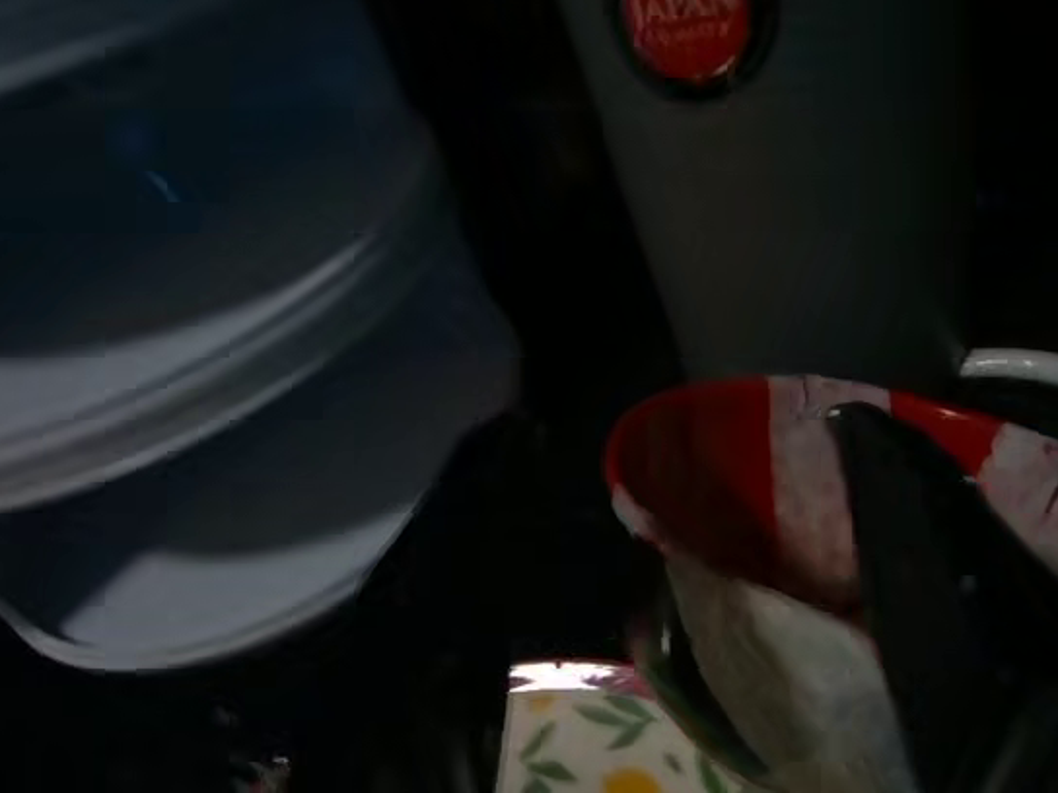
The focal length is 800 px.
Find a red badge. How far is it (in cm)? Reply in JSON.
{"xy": [687, 6], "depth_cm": 18.9}
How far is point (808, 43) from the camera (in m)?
0.187
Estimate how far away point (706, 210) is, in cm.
22.8
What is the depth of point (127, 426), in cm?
22.2
